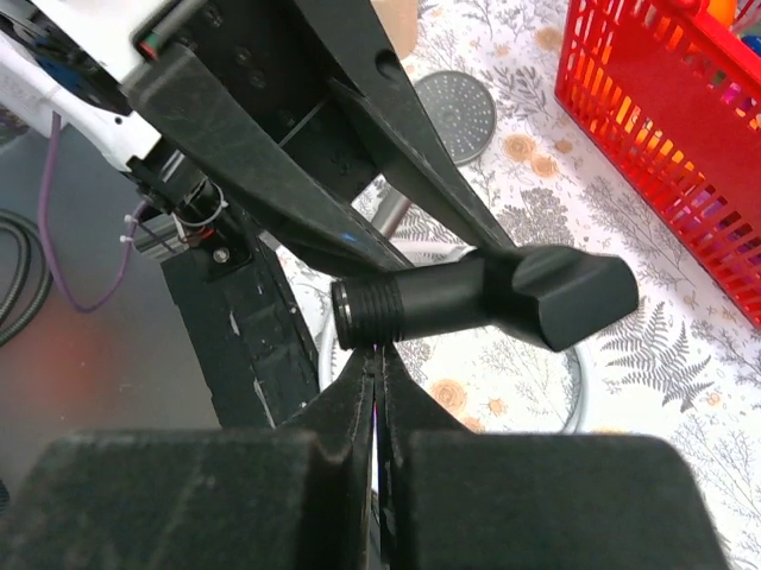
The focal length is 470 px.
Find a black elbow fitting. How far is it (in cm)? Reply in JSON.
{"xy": [551, 296], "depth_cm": 9.6}
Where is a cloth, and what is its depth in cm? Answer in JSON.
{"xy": [678, 367], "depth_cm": 49.5}
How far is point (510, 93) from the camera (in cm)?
61.8
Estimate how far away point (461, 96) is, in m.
0.574
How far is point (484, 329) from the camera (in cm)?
52.6
